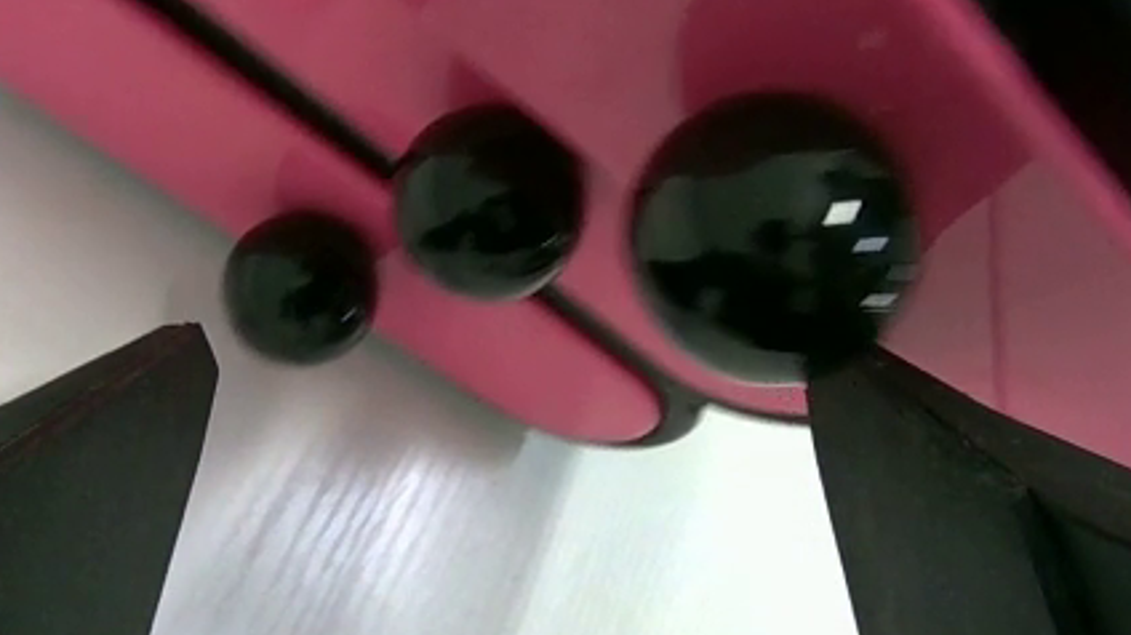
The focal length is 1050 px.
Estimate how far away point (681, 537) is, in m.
0.299
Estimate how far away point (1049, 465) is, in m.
0.092
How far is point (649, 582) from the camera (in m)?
0.287
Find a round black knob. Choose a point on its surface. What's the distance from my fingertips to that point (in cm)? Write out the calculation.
Where the fingertips would meet: at (498, 353), depth ≈ 14.9 cm
Round black knob: at (777, 249), depth ≈ 10.1 cm
Ahead = object depth − fingertip depth = 10.1 − 14.9 = -4.8 cm
Right of the fingertips ≈ 2.9 cm
Down from the fingertips ≈ -1.6 cm
Total distance = √(ahead² + right² + down²) = √((-4.8)² + 2.9² + (-1.6)²) = 5.8 cm
